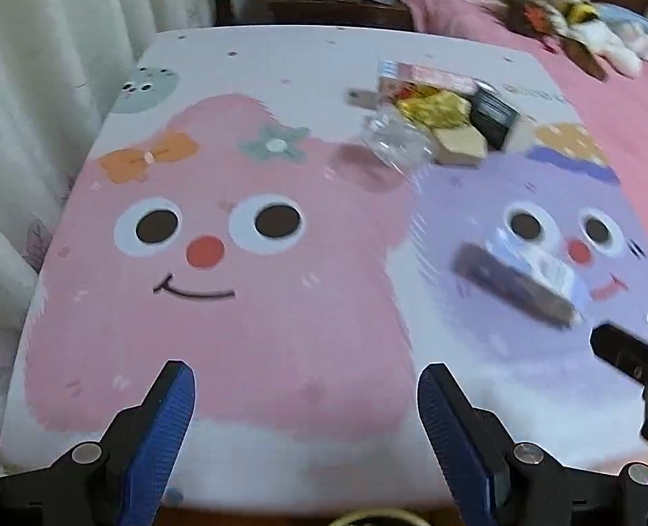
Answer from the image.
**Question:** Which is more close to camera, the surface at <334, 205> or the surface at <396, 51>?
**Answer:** the surface at <334, 205>

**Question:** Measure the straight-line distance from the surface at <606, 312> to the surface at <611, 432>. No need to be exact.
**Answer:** ~12 cm

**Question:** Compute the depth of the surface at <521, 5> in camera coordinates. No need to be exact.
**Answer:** ~97 cm

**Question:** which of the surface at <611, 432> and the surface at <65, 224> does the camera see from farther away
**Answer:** the surface at <65, 224>

